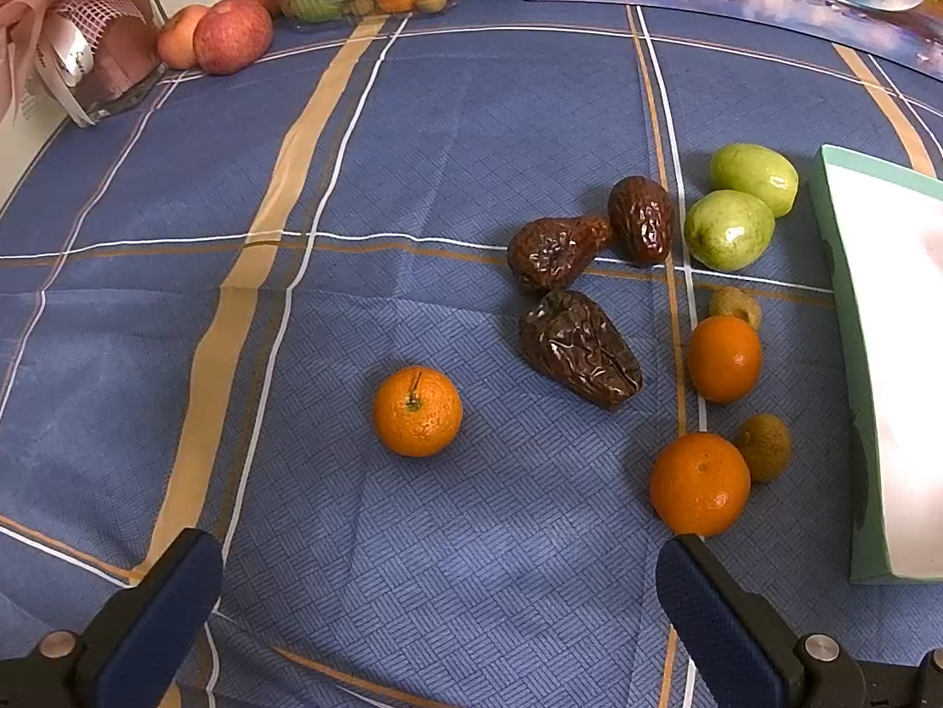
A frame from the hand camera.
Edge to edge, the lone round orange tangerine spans 35mm.
